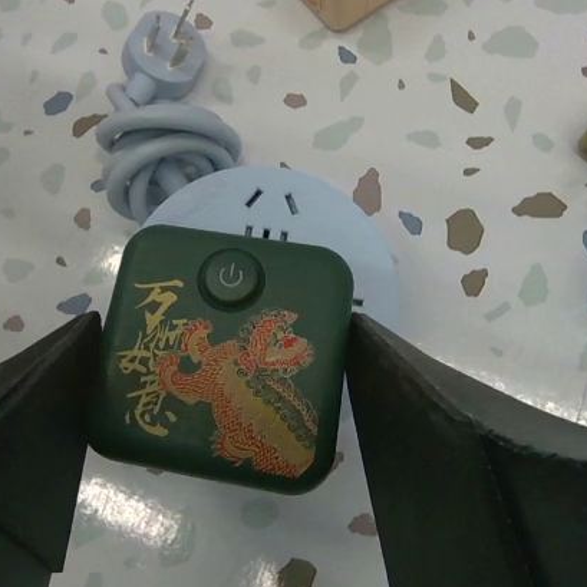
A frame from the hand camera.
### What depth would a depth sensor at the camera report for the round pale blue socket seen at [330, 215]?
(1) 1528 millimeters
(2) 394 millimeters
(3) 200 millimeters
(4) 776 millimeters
(3) 200 millimeters

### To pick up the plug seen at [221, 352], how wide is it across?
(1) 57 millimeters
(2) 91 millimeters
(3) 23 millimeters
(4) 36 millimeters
(1) 57 millimeters

